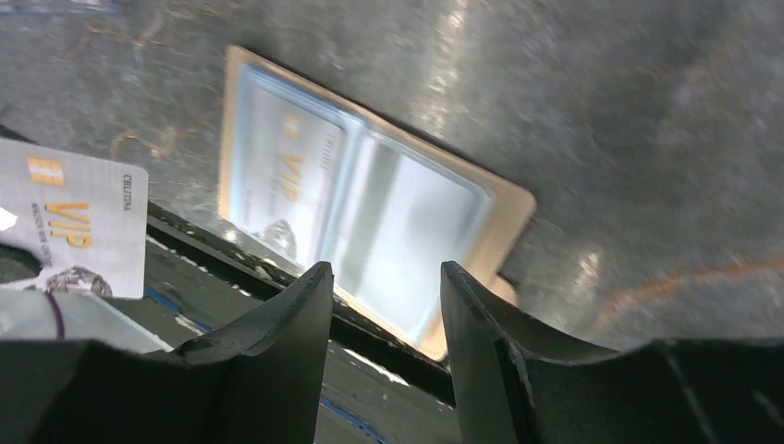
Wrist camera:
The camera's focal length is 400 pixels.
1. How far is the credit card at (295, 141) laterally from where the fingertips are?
0.044 metres to the left.
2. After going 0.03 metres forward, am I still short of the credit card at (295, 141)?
Yep.
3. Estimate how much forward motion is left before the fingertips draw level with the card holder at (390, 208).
Approx. 0.037 metres.
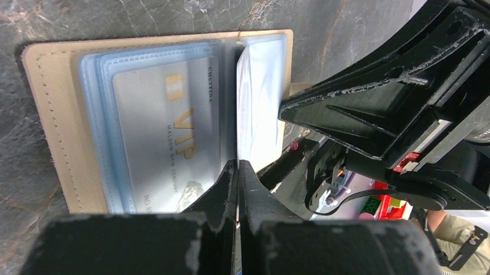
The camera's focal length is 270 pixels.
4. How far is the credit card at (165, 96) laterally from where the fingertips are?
0.034 metres to the left.
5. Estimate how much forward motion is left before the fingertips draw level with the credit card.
Approx. 0.014 metres.
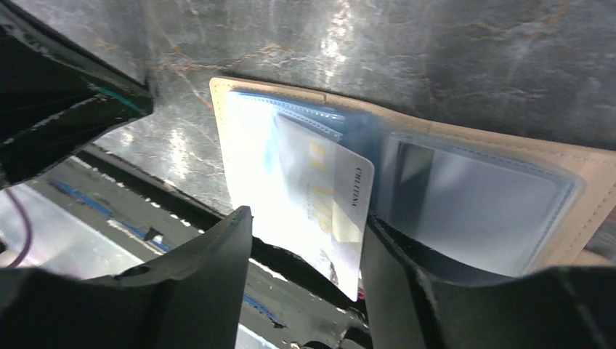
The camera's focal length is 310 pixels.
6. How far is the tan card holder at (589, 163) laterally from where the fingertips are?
0.090 metres to the right.
